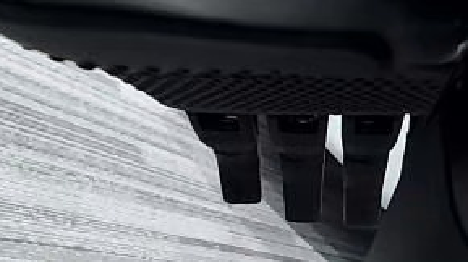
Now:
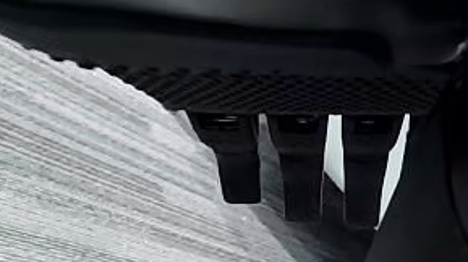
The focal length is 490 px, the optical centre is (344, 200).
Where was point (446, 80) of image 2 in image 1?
on the gripper
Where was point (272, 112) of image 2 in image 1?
on the gripper
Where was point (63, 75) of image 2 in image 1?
hidden
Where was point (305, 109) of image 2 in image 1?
on the gripper
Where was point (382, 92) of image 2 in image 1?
on the gripper
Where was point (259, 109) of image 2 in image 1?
on the gripper
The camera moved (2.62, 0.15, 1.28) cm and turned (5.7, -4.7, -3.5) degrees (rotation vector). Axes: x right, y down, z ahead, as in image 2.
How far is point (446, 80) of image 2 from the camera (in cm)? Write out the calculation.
Match in image 1: it moves with the camera, so can't triangulate
Depth by eye ≈ 6.8 cm
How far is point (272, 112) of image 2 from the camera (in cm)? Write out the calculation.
Match in image 1: it moves with the camera, so can't triangulate
Depth by eye ≈ 8.3 cm
